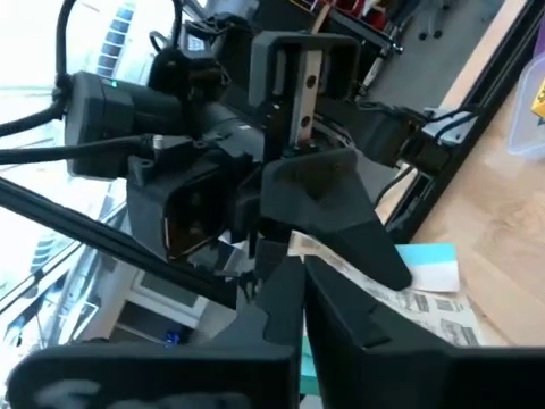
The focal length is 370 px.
Camera distance of the point at (40, 28), in cm? Leave out the unit.

356

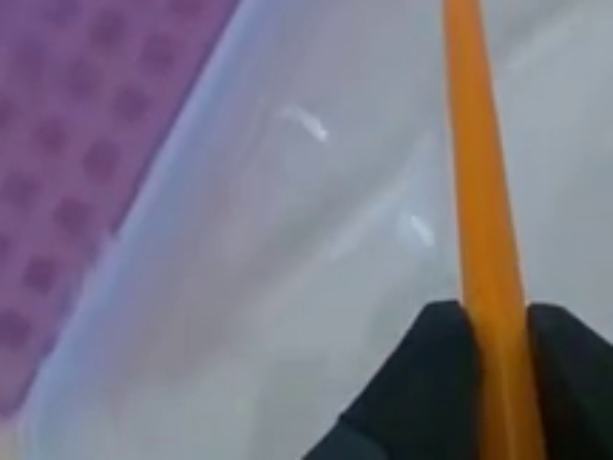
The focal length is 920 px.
Camera distance of the orange pencil seen at (489, 242), in cm? Leave out the unit.

11

